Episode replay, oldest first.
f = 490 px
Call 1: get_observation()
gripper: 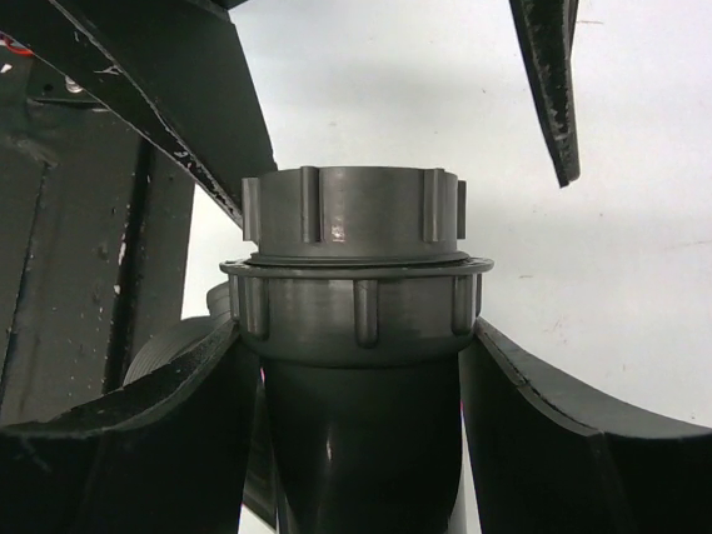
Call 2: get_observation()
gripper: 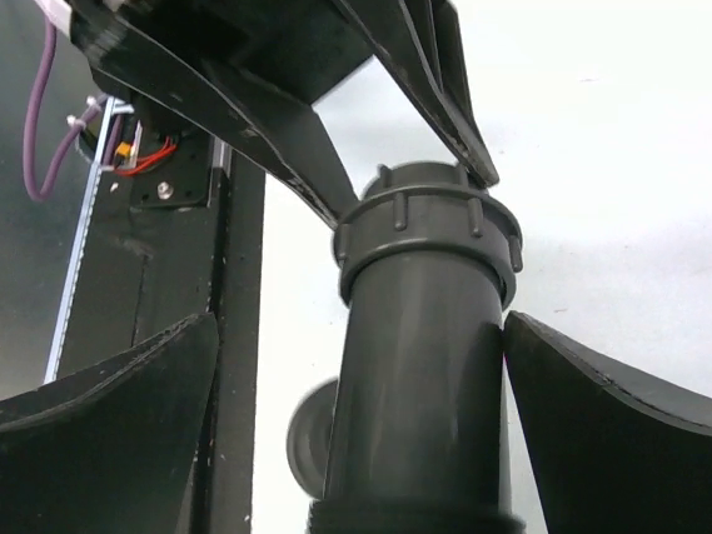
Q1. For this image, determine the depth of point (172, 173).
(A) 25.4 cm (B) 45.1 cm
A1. (B)

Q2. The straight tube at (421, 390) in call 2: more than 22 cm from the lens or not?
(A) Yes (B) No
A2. (B)

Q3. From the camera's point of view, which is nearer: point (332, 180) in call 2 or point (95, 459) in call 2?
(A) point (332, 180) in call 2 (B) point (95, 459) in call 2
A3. (B)

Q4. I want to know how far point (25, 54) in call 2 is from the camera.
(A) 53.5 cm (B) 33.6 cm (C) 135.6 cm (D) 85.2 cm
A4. (A)

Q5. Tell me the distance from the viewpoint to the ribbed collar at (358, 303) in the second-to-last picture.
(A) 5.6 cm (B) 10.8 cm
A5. (B)

